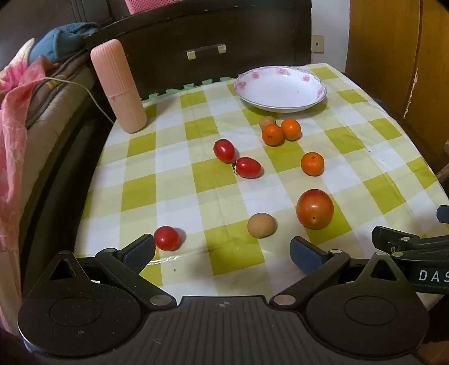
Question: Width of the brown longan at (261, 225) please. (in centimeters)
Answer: Approx. 3.4 centimeters

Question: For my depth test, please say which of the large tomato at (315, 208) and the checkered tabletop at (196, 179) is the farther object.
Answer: The checkered tabletop

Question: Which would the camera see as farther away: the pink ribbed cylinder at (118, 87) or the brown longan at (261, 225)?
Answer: The pink ribbed cylinder

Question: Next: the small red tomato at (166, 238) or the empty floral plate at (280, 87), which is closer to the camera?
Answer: The small red tomato

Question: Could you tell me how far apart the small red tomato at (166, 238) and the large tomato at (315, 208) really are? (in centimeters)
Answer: Approx. 16.2 centimeters

